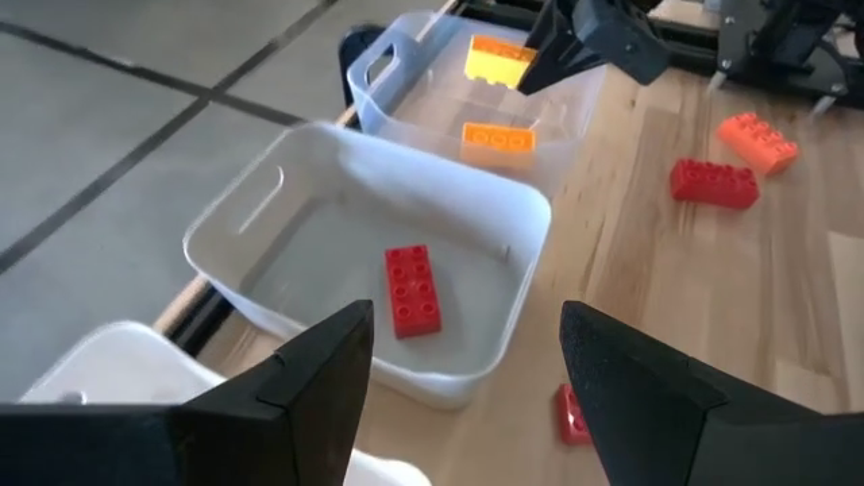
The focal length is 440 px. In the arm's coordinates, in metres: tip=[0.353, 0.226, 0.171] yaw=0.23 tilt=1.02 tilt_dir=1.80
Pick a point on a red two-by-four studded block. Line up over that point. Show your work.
Red two-by-four studded block: at (569, 425)
Where the gripper would land: (457, 475)
Gap right in the image ~ 0.065 m
Gap up in the image ~ 0.025 m
Image right, in the arm's axes = (cos(yaw), sin(yaw)) = (cos(0.23), sin(0.23)) = (0.974, 0.228)
Image up, in the arm's axes = (-sin(yaw), cos(yaw)) = (-0.228, 0.974)
Move = gap right * image right + gap up * image up = 0.065 * (0.974, 0.228) + 0.025 * (-0.228, 0.974) = (0.058, 0.039) m
Goal = tip + move = (0.353, 0.226) + (0.058, 0.039) = (0.411, 0.265) m
Distance to move = sqrt(0.058**2 + 0.039**2) = 0.070 m
Lined up to begin with (within 0.02 m)? 0.070 >= 0.02, so no
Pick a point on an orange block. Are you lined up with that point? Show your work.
Orange block: at (758, 142)
Where the gripper would land: (457, 475)
Gap right in the image ~ 0.284 m
Gap up in the image ~ 0.268 m
Image right, in the arm's axes = (cos(yaw), sin(yaw)) = (cos(0.23), sin(0.23)) = (0.974, 0.228)
Image up, in the arm's axes = (-sin(yaw), cos(yaw)) = (-0.228, 0.974)
Move = gap right * image right + gap up * image up = 0.284 * (0.974, 0.228) + 0.268 * (-0.228, 0.974) = (0.216, 0.326) m
Goal = tip + move = (0.353, 0.226) + (0.216, 0.326) = (0.569, 0.552) m
Distance to move = sqrt(0.216**2 + 0.326**2) = 0.391 m
Lined up (within 0.02 m)? 0.391 >= 0.02, so no
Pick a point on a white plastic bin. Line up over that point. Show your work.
White plastic bin: at (421, 99)
Where the gripper would land: (457, 475)
Gap right in the image ~ -0.026 m
Gap up in the image ~ 0.351 m
Image right, in the arm's axes = (cos(yaw), sin(yaw)) = (cos(0.23), sin(0.23)) = (0.974, 0.228)
Image up, in the arm's axes = (-sin(yaw), cos(yaw)) = (-0.228, 0.974)
Move = gap right * image right + gap up * image up = -0.026 * (0.974, 0.228) + 0.351 * (-0.228, 0.974) = (-0.105, 0.336) m
Goal = tip + move = (0.353, 0.226) + (-0.105, 0.336) = (0.248, 0.562) m
Distance to move = sqrt((-0.105)**2 + 0.336**2) = 0.352 m
Lined up to begin with (within 0.02 m)? 0.352 >= 0.02, so no
